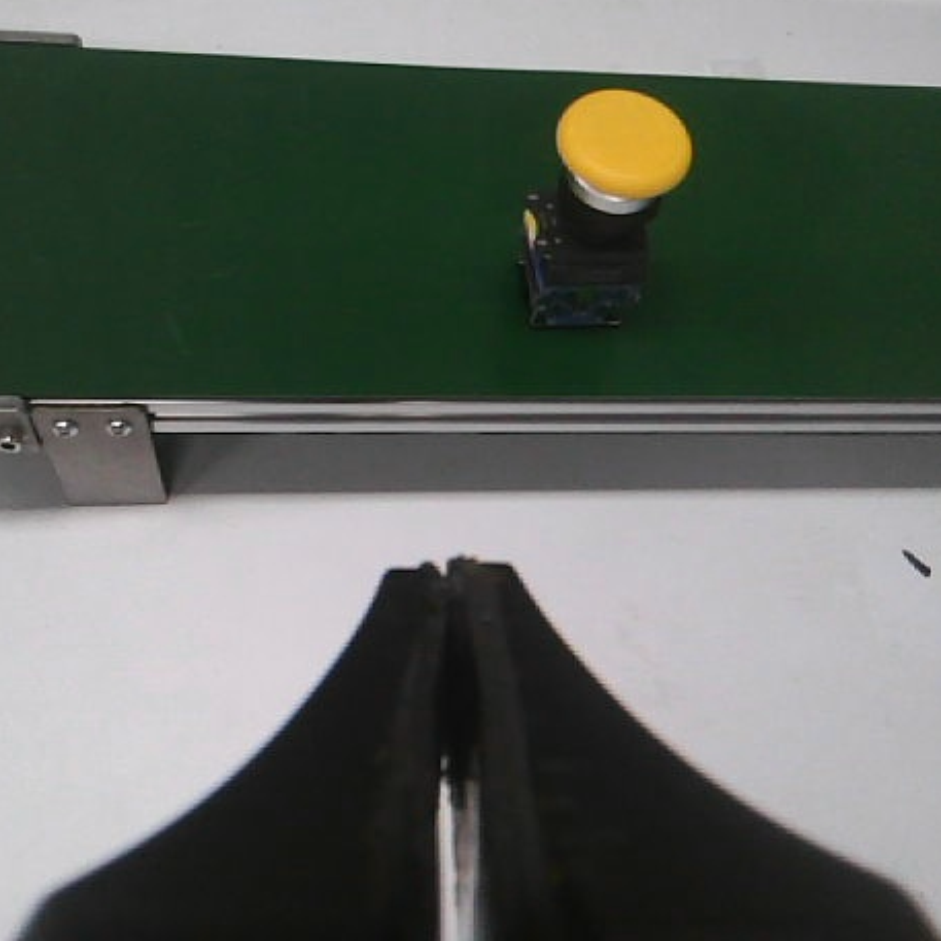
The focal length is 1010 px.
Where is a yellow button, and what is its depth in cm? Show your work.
Location: (620, 138)
Edge pixels: (563, 113), (685, 174)
Apparent size = √((685 - 563)² + (174 - 113)²) = 136 px
Actual size ≈ 3.9 cm
Depth = focal length · actual size / apparent size = 1010 · 3.9 / 136 = 29.0 cm
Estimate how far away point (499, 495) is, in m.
0.38
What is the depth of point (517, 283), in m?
0.34
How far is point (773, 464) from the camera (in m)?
0.40
